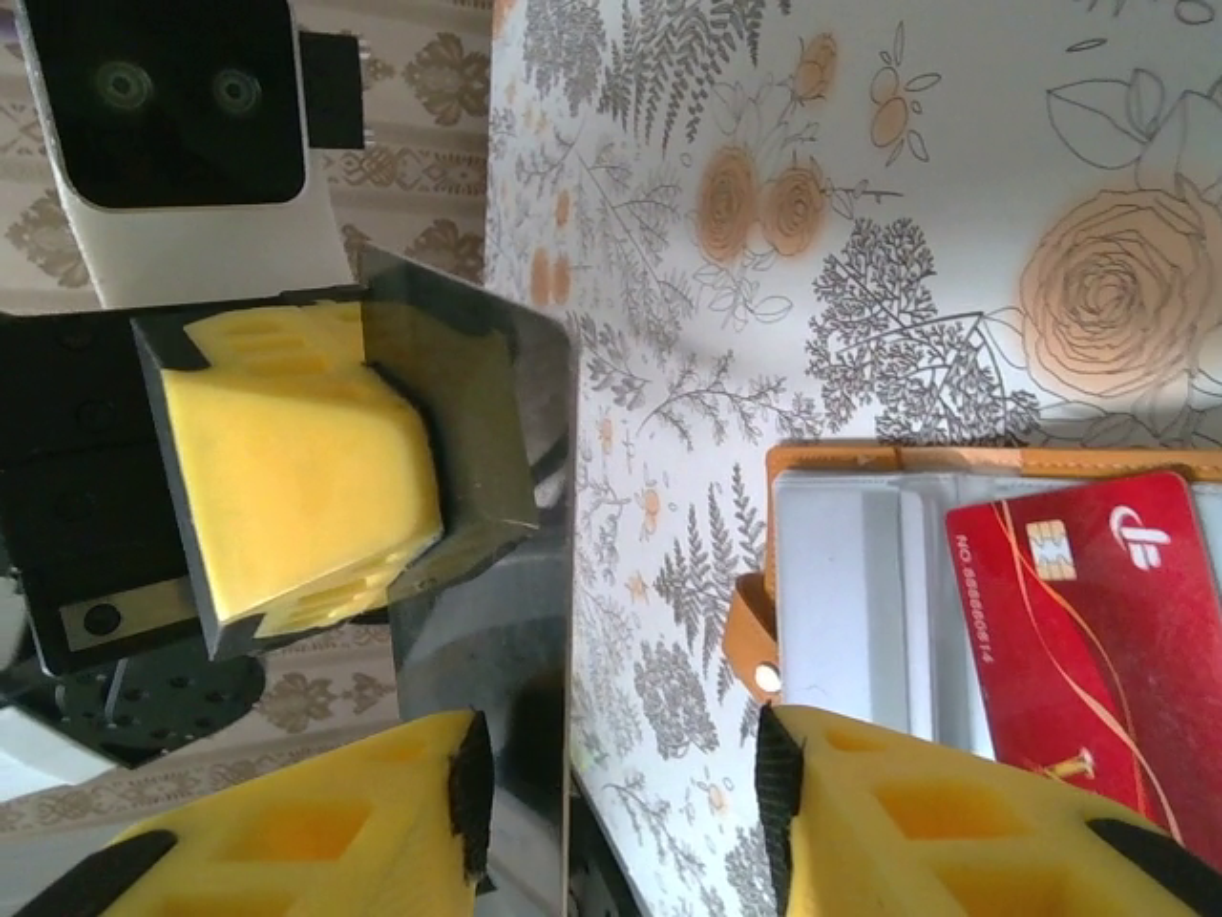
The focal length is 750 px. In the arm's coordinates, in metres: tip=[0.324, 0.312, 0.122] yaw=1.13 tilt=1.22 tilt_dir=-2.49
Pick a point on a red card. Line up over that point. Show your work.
Red card: pixel (1089, 593)
Going straight down, the gripper lands at: (1118, 656)
Gap right in the picture: about -0.005 m
Gap up in the picture: about 0.010 m
Picture right, in the arm's axes = (cos(yaw), sin(yaw)) = (cos(1.13), sin(1.13)) = (0.427, 0.904)
Picture up, in the arm's axes = (-sin(yaw), cos(yaw)) = (-0.904, 0.427)
Move = gap right * picture right + gap up * picture up = -0.005 * (0.427, 0.904) + 0.010 * (-0.904, 0.427) = (-0.011, 0.000) m
New position = tip + move = (0.324, 0.312) + (-0.011, 0.000) = (0.313, 0.312) m
Distance to move = sqrt((-0.011)^2 + 0.000^2) = 0.011 m
Already lined up (within 0.02 m)? 0.011 < 0.02, so yes
